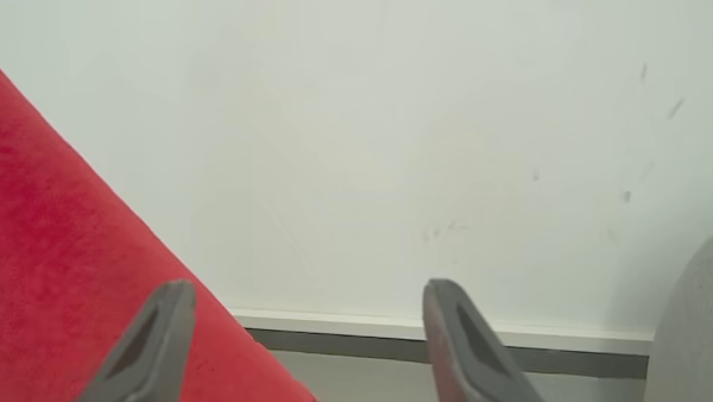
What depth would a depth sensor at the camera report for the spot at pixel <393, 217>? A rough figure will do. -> 0.70 metres
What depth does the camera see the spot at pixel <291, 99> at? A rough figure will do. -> 0.67 metres
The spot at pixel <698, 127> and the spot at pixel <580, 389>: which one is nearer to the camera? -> the spot at pixel <698, 127>
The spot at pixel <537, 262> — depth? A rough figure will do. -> 0.68 metres
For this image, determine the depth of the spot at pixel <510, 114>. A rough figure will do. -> 0.62 metres
